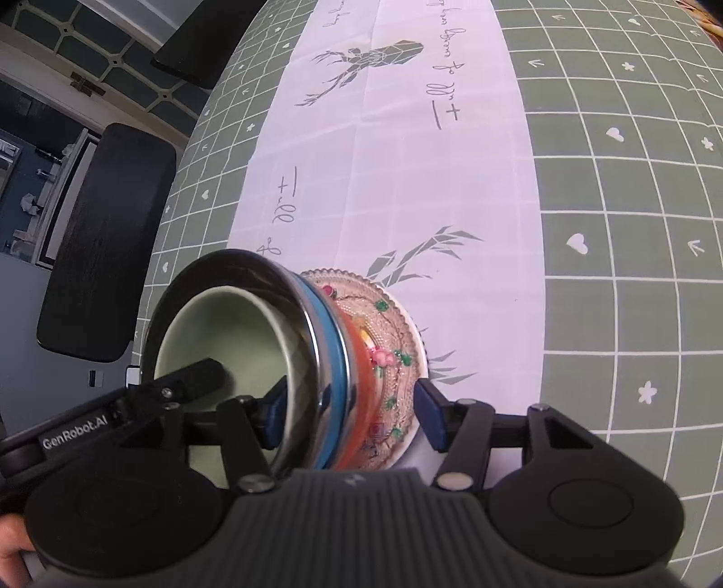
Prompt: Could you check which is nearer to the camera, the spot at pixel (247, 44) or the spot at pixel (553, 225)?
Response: spot at pixel (553, 225)

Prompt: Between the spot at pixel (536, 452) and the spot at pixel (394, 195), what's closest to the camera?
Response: spot at pixel (536, 452)

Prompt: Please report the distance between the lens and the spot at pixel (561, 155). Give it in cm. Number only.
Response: 20.3

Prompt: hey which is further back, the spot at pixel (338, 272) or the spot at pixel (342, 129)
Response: spot at pixel (342, 129)

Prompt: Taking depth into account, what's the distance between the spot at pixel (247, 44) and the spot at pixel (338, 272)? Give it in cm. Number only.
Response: 60.0

